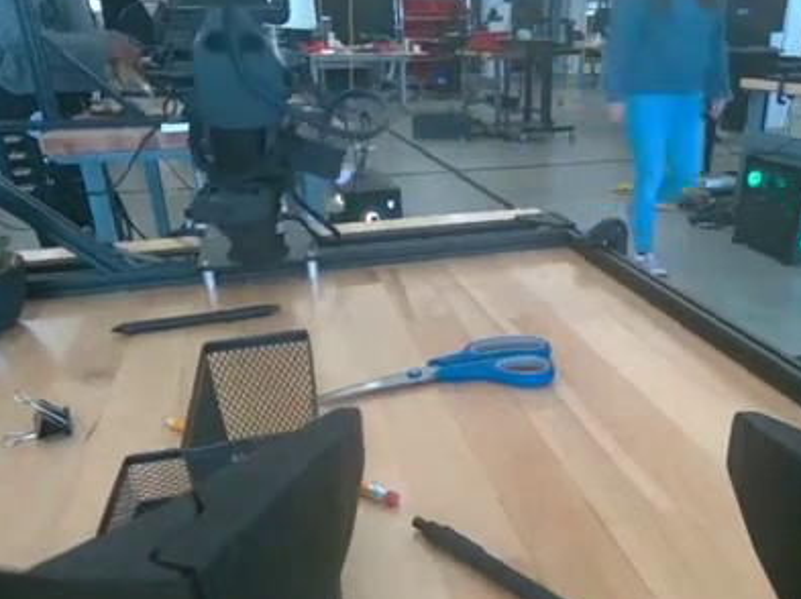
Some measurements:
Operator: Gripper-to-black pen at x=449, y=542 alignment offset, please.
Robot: left by 32 mm; down by 165 mm
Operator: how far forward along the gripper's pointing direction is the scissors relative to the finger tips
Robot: 385 mm
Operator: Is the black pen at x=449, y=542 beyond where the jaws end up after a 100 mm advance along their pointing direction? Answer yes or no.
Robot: yes
